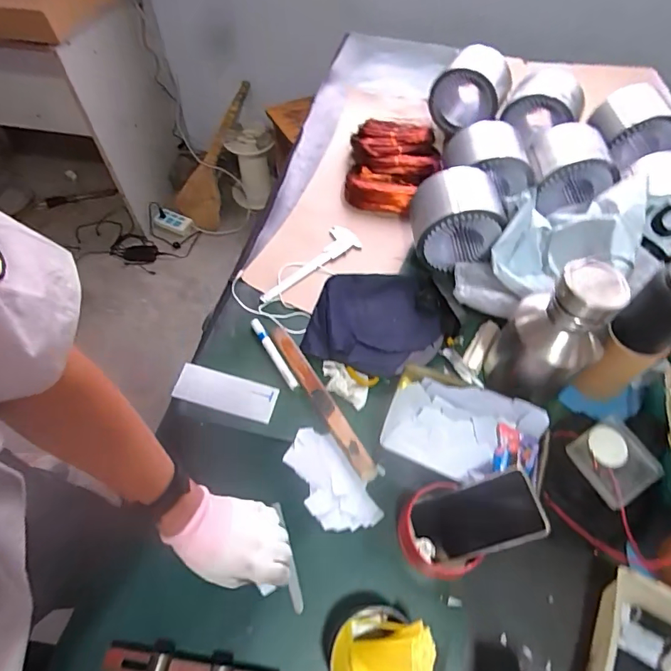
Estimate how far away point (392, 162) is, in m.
0.93
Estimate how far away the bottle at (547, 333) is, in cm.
62.4
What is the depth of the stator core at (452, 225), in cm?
81.0
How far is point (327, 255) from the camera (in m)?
0.85
